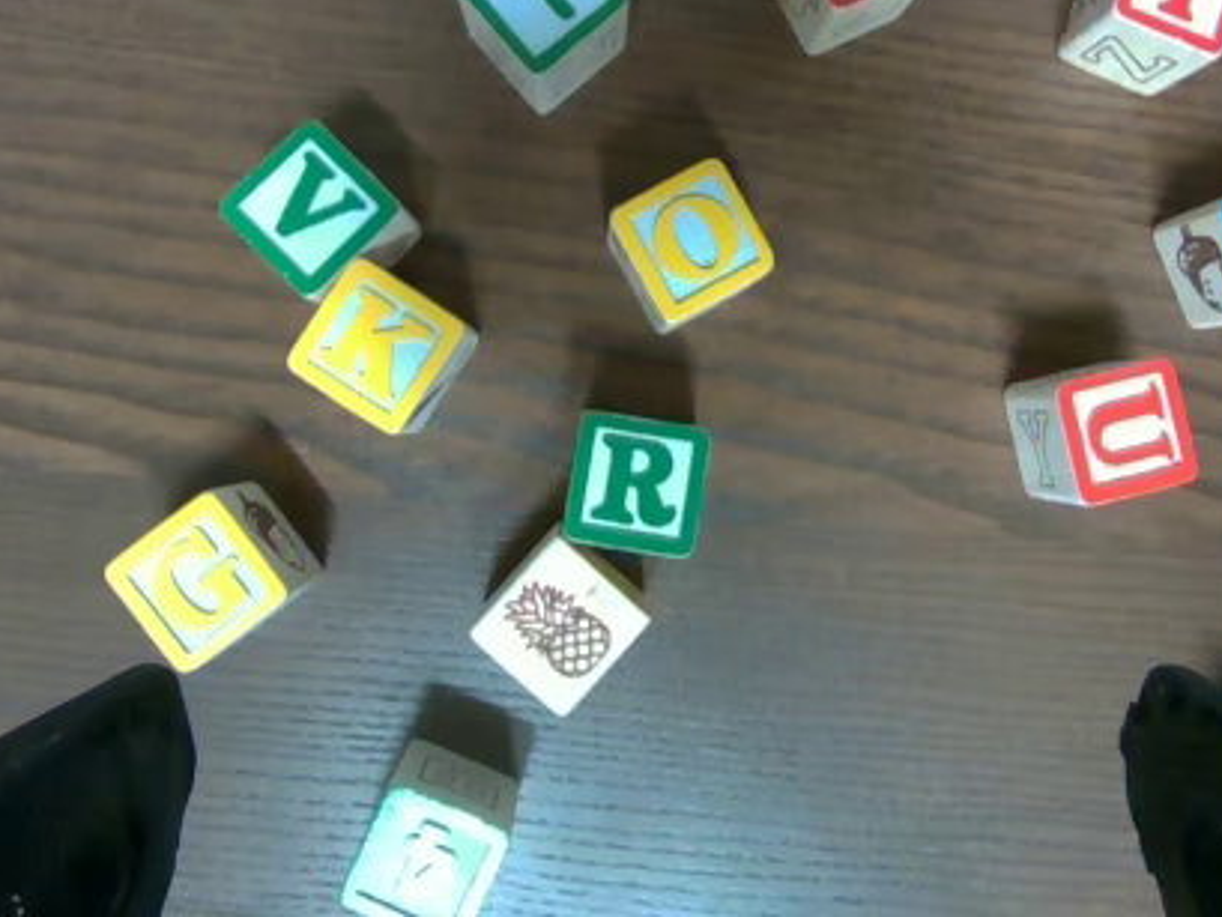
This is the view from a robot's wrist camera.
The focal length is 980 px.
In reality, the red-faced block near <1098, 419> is 4.0 cm wide.
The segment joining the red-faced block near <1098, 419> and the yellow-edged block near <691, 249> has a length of 10.4 cm.
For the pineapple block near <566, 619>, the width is 3.0 cm.
